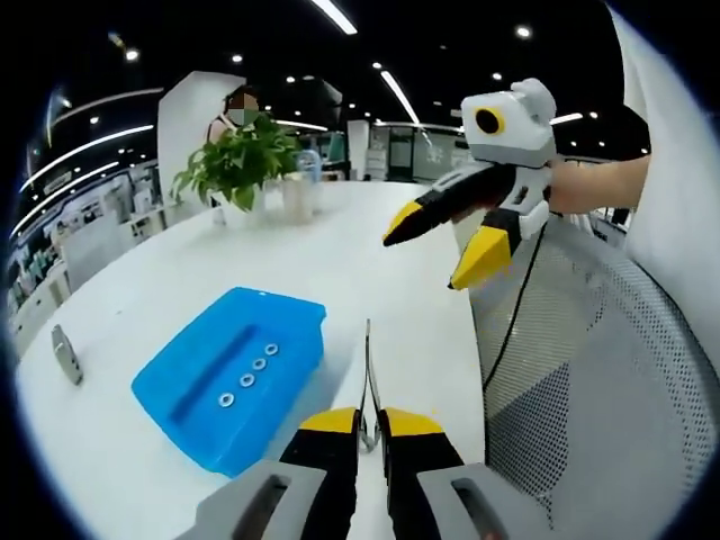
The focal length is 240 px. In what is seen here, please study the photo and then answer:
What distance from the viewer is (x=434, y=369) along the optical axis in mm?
219

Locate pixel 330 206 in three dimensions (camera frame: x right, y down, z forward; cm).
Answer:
(-15.6, -31.0, 80.2)

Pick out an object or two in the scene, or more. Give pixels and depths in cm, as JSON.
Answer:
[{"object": "tweezers", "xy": [368, 362], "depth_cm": 21.8}]

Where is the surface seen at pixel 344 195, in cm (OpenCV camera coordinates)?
(-13.2, -44.9, 102.0)

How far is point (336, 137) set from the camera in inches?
59.84

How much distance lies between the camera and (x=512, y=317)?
9.59 inches

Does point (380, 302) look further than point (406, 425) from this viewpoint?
Yes

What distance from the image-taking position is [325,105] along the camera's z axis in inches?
55.76

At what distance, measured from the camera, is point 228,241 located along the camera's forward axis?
1.716ft

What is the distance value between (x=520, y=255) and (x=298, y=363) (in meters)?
0.288

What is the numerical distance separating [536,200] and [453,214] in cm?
7.2

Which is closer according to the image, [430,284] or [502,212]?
[502,212]

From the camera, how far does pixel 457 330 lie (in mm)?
268

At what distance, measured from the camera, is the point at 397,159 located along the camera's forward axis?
5.081 meters

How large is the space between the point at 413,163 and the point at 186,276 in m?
5.777

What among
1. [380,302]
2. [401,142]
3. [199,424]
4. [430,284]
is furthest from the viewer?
[401,142]

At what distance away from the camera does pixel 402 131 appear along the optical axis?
468.6 centimetres
